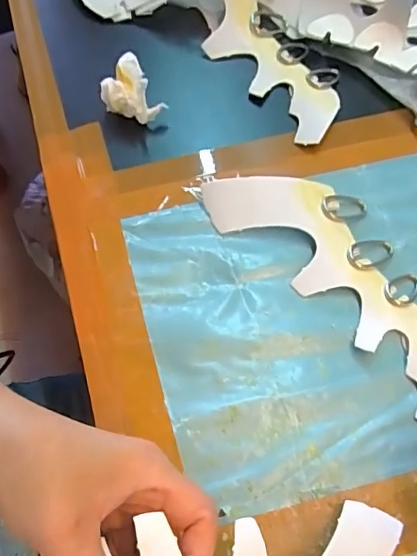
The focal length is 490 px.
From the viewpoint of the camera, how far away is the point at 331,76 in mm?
419

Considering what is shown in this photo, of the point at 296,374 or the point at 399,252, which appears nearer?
the point at 296,374

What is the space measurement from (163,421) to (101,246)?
13.2cm

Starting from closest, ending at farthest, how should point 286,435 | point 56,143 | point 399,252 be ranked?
1. point 286,435
2. point 399,252
3. point 56,143

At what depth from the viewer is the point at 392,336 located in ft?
1.021

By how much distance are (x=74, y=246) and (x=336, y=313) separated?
0.184 meters

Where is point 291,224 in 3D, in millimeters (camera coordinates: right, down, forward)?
(56, -32, 345)

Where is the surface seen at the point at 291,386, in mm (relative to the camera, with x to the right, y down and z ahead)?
(51, 69, 295)

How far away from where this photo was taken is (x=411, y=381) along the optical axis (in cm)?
29.9

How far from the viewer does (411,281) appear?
334 mm

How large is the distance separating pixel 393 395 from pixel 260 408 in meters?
0.082

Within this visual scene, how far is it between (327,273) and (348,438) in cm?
10.9

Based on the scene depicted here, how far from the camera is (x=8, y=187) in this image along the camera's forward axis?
1252 millimetres

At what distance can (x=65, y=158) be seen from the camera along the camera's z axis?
377 mm

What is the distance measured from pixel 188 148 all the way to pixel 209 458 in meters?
0.230

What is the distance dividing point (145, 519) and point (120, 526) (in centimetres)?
3.9

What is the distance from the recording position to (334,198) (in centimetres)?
35.7

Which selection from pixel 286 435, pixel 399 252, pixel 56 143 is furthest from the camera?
pixel 56 143

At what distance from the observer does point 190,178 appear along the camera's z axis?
14.50 inches

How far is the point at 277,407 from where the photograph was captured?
0.950 feet

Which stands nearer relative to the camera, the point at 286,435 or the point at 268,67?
the point at 286,435

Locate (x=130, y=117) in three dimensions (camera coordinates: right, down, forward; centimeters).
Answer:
(-5.9, -11.5, 39.1)

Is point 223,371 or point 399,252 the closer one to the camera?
point 223,371
